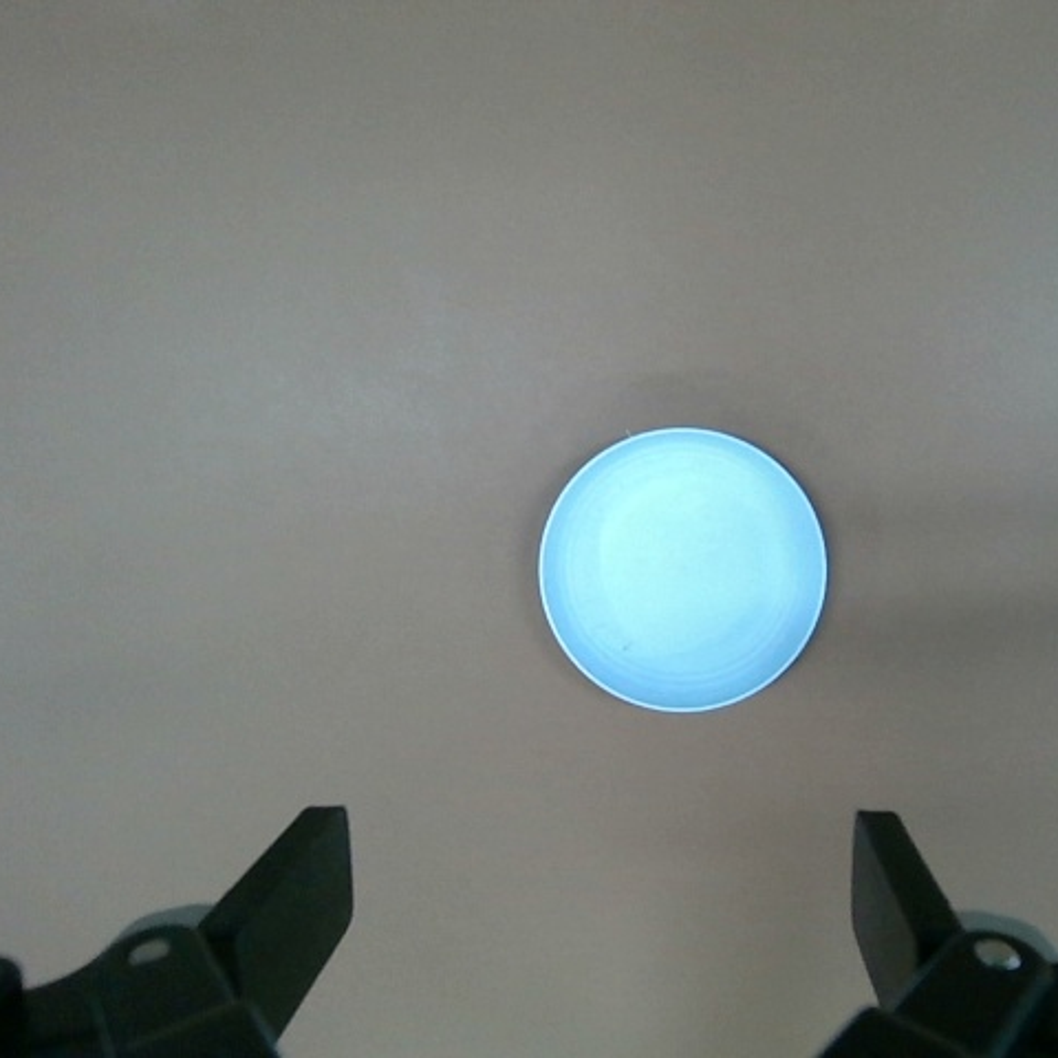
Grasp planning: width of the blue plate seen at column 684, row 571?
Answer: 20.1 centimeters.
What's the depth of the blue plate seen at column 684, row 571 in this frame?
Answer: 60.8 centimeters.
